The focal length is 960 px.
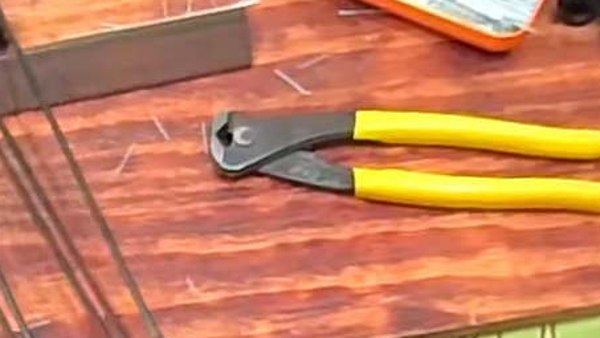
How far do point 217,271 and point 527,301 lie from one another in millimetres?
122

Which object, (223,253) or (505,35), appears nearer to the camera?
(223,253)

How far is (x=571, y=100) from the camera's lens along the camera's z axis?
45.1cm

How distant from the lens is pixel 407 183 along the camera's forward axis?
41.8 centimetres

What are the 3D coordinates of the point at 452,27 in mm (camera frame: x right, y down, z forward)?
(70, -66, 460)

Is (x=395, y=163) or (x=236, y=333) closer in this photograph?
(x=236, y=333)

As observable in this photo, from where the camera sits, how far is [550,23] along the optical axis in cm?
47.1

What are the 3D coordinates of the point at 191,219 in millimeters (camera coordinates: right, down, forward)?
(-46, 21, 406)

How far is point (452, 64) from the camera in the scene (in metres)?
0.459

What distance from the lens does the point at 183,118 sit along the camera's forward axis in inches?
17.01

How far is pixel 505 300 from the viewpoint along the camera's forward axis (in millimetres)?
399

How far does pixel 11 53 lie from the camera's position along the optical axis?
42.0 centimetres

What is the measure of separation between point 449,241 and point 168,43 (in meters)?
0.152

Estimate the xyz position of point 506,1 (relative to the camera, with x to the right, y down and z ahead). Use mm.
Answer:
(94, -78, 460)

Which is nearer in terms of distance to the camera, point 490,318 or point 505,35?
point 490,318

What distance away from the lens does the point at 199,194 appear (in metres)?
0.413

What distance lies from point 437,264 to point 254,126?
0.306 feet

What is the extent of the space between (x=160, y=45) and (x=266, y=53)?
0.163 feet

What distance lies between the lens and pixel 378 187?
415mm

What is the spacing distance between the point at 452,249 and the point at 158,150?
0.426ft

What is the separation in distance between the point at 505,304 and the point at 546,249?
0.102 feet
